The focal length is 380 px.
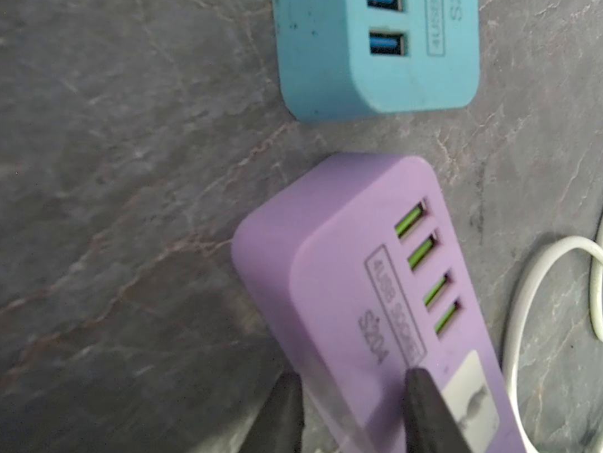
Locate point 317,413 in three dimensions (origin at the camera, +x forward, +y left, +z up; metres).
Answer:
(0.126, -0.006, -0.054)

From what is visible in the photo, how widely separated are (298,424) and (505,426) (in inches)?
3.32

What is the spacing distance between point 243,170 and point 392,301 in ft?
0.162

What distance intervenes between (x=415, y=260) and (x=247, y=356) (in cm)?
5.2

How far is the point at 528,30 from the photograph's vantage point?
0.165m

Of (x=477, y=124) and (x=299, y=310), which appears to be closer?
(x=299, y=310)

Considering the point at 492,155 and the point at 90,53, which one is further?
the point at 492,155

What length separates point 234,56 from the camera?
0.095 meters

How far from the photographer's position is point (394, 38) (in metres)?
0.084

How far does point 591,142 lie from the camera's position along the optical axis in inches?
8.67

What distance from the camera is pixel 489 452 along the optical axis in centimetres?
12.8

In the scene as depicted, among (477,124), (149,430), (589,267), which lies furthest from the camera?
(589,267)

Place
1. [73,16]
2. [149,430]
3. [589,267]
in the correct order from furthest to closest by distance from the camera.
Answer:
[589,267]
[149,430]
[73,16]

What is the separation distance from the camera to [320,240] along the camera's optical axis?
81 mm

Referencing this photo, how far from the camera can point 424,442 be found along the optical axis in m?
0.073

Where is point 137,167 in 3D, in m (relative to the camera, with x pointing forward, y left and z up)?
(0.088, 0.036, 0.013)

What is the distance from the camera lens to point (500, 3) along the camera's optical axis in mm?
150

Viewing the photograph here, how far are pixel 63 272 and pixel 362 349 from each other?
6.5cm

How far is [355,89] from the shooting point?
0.079 metres

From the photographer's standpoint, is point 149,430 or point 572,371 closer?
point 149,430

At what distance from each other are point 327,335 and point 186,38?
7.1cm

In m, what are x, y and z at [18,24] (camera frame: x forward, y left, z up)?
(0.073, 0.052, 0.036)
